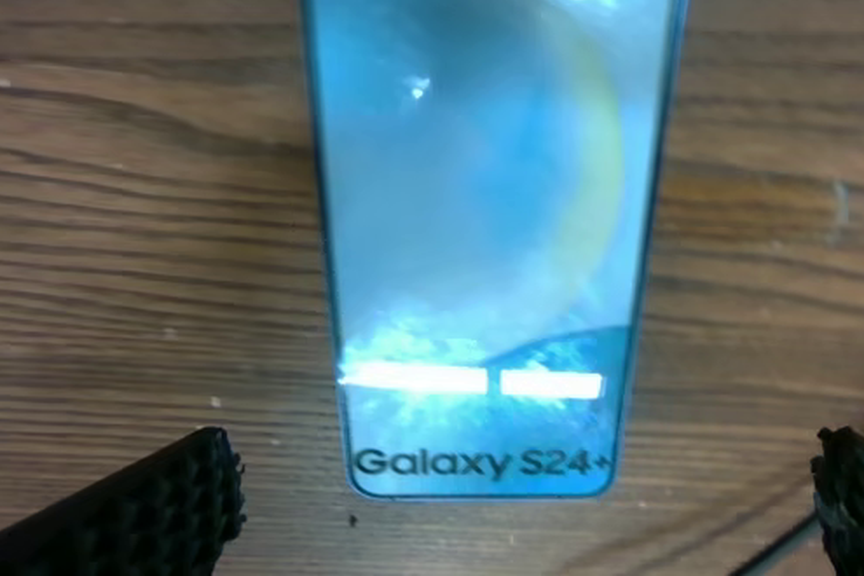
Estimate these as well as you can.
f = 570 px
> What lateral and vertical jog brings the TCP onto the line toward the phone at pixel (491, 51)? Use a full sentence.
The alignment correction needed for the phone at pixel (491, 51) in the end effector's frame is 0.4 cm left and 6.0 cm up.
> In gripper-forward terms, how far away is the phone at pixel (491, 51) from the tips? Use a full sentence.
To be level with the phone at pixel (491, 51), the gripper must still advance 5.0 cm.
